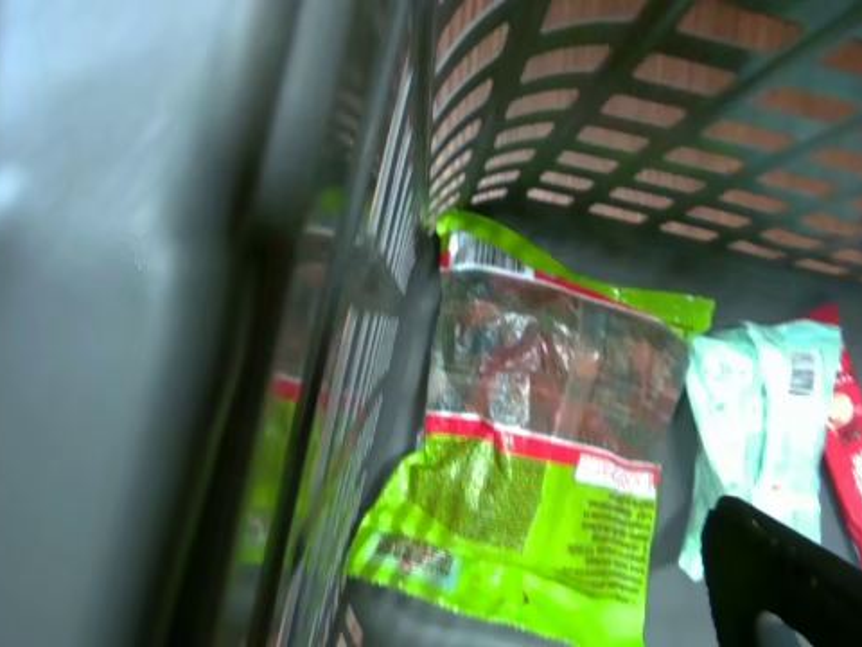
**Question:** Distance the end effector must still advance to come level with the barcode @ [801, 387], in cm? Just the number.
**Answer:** 16.9

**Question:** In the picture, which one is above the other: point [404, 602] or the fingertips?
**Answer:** the fingertips

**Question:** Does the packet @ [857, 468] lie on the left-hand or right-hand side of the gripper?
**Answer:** right

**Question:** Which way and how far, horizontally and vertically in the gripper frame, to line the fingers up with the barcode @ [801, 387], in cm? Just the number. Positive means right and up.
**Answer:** 17.7, -7.9

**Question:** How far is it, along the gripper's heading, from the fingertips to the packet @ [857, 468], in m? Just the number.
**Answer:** 0.167

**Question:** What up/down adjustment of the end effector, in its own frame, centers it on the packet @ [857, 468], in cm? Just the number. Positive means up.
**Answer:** -12.7

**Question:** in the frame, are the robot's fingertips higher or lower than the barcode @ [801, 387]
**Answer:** lower

